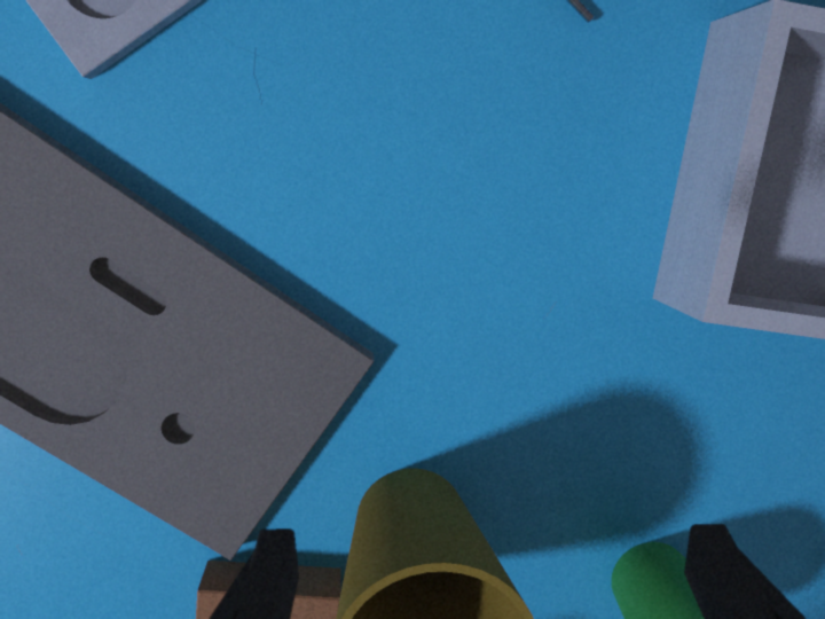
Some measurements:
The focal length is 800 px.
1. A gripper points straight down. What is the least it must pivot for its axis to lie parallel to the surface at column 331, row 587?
0°
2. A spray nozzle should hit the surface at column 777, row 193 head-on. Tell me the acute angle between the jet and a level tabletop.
90°
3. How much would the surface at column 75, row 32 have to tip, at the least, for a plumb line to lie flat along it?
90°
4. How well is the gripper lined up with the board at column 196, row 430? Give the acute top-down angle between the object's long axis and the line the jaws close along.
37°
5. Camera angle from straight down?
12°
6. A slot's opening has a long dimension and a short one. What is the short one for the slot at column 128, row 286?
1cm
